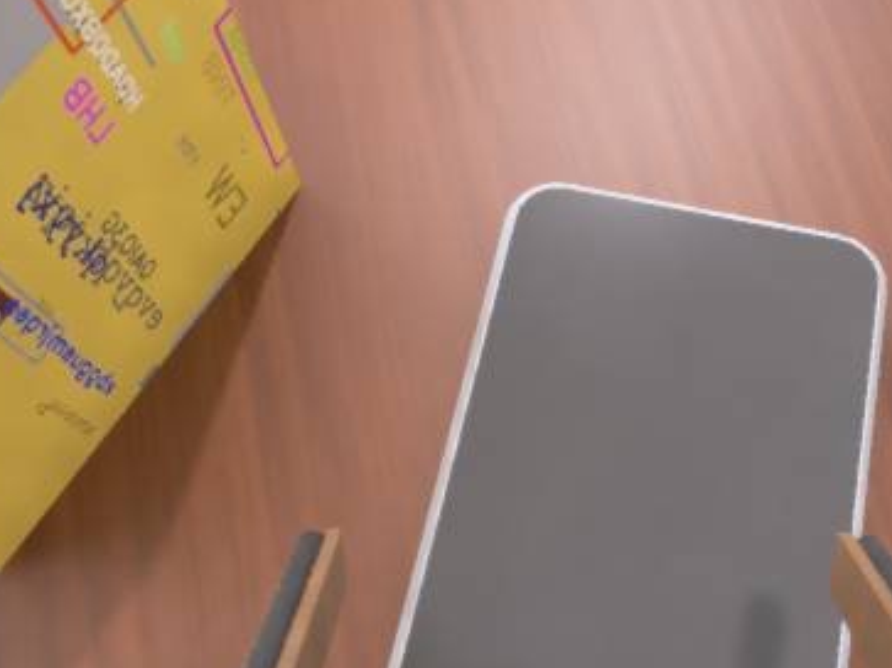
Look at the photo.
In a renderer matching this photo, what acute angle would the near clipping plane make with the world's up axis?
Approx. 65°.

